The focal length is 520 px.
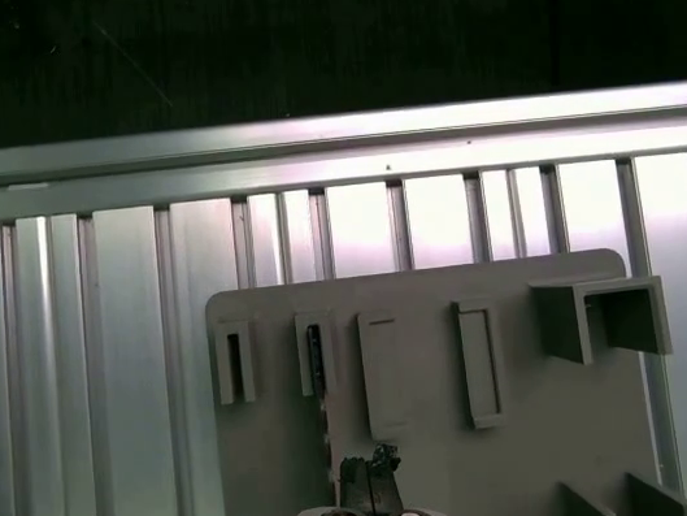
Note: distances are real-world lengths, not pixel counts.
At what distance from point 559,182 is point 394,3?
0.93 meters

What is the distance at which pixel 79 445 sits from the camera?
9.73 inches

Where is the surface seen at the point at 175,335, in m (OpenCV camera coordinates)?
(-0.083, 0.039, 0.252)

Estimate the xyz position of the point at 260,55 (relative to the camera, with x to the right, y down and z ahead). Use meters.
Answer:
(-0.170, -0.413, 1.031)

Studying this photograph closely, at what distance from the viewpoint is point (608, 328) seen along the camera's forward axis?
25.3cm

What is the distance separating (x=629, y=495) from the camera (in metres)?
0.25

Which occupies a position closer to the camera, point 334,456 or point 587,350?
point 587,350

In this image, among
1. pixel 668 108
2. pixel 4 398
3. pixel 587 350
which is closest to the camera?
pixel 587 350

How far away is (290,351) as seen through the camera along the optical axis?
0.25 metres

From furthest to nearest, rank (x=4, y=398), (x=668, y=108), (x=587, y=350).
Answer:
(x=668, y=108), (x=4, y=398), (x=587, y=350)

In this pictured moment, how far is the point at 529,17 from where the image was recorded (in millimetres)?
1058

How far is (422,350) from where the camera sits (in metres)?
0.25

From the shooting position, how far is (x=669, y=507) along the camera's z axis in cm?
22.6

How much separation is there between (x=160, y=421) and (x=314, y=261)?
4.31 inches

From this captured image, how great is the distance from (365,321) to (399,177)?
75 millimetres

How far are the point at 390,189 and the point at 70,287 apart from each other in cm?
16.8

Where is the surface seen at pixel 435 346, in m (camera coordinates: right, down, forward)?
(0.044, 0.043, 0.252)

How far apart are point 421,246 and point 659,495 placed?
0.496 ft

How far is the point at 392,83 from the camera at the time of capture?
1.03 metres

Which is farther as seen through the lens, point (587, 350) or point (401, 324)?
point (401, 324)

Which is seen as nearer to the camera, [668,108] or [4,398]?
[4,398]

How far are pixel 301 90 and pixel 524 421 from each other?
892mm

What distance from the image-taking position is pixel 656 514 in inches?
9.18
